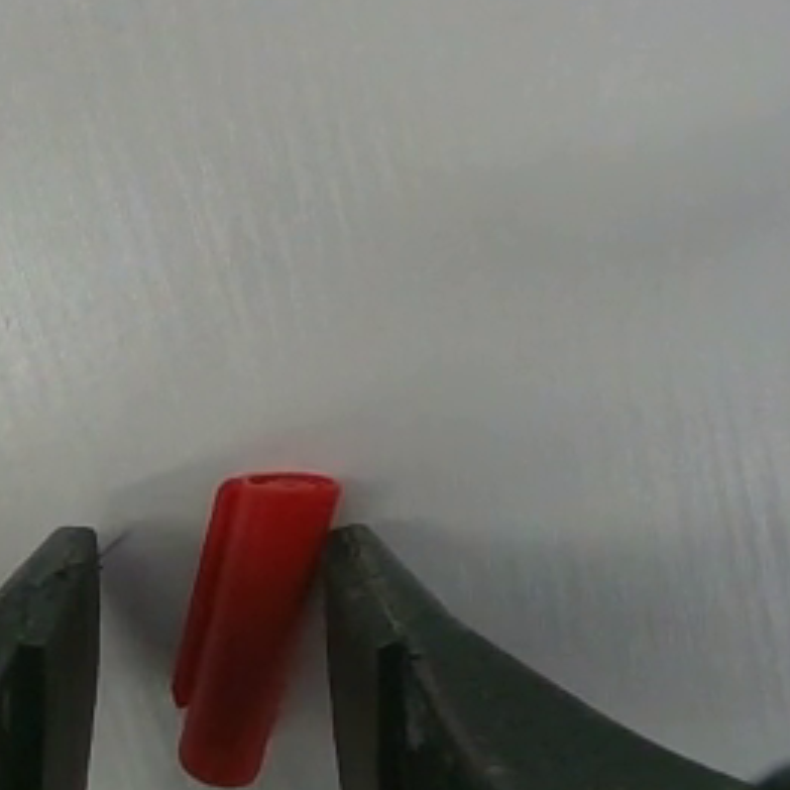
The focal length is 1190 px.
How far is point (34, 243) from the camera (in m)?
0.147
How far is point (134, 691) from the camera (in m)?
0.158
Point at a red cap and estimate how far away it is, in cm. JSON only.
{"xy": [270, 525], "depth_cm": 14.3}
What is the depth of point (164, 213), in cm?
14.4
